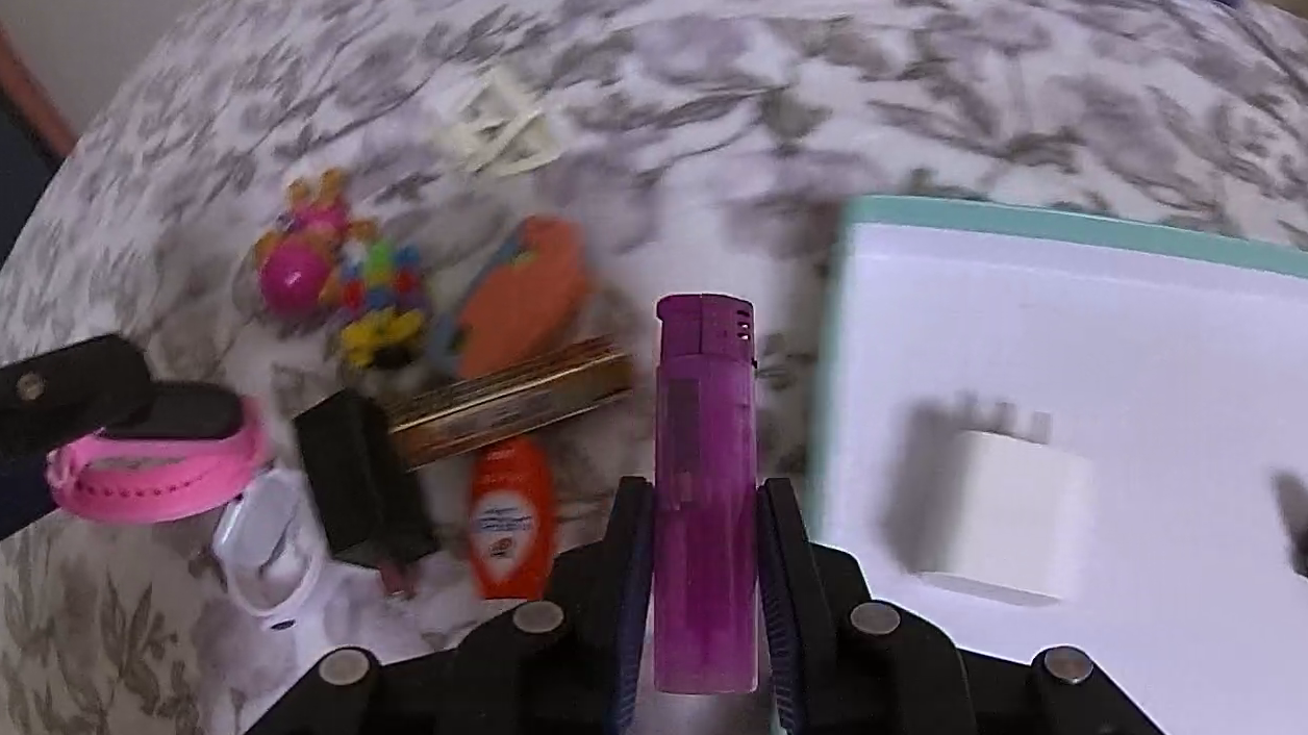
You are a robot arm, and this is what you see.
The white charger block at pixel column 1011, row 503 is the target. Which way does the purple lighter at pixel column 705, row 366 have to move in the image to reach it, right or left?
right
In terms of the image's left and right, which way does the purple lighter at pixel column 705, row 366 go to reach the tray at pixel column 1232, row 385?
right
Destination is the tray at pixel column 1232, row 385. Moving the purple lighter at pixel column 705, row 366 there: closer to the camera or farther from the camera?
farther
